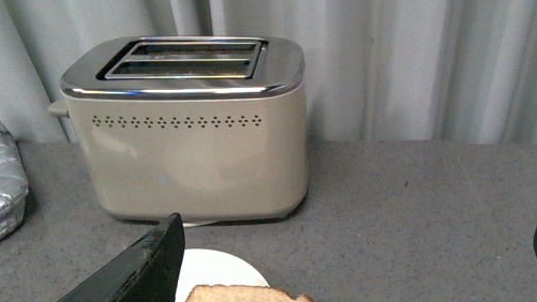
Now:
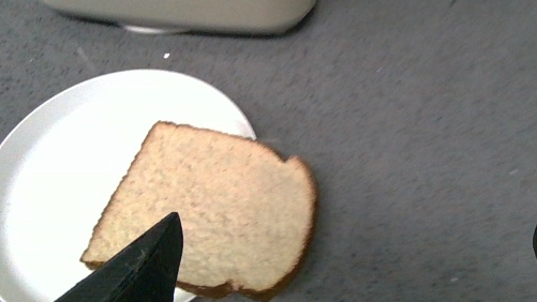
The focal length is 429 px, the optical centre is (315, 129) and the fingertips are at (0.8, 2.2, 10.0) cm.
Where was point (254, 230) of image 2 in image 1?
out of view
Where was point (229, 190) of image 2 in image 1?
out of view
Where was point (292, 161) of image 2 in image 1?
[300, 298]
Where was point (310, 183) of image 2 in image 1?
out of view
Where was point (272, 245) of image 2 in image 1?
out of view
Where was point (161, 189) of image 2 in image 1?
out of view
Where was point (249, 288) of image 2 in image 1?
out of view
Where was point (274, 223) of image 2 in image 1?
out of view
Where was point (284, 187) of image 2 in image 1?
out of view
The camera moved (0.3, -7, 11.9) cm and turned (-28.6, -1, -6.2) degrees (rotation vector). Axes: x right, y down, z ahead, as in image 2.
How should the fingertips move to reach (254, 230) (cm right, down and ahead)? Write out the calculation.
Same point in image 1: out of view, so can't triangulate
Estimated depth: about 25.6 cm
Right of the camera = (x - centre x) * depth / focal length = (254 - 315) * 25.6 / 429 = -3.6 cm
Down from the camera = (y - centre y) * depth / focal length = (230 - 129) * 25.6 / 429 = 6.0 cm
From the fingertips = (right, down, depth) - fingertips = (-3.6, 6.0, 25.6) - (0.8, 2.2, 10.0) = (-4.4, 3.8, 15.6) cm
Is that point where the fingertips would close? no
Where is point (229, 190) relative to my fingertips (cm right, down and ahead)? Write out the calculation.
Same point in image 1: out of view, so can't triangulate
Estimated depth: about 27.2 cm
Right of the camera = (x - centre x) * depth / focal length = (229 - 315) * 27.2 / 429 = -5.5 cm
Down from the camera = (y - centre y) * depth / focal length = (190 - 129) * 27.2 / 429 = 3.9 cm
From the fingertips = (right, down, depth) - fingertips = (-5.5, 3.9, 27.2) - (0.8, 2.2, 10.0) = (-6.3, 1.7, 17.2) cm
Is that point where the fingertips would close? no
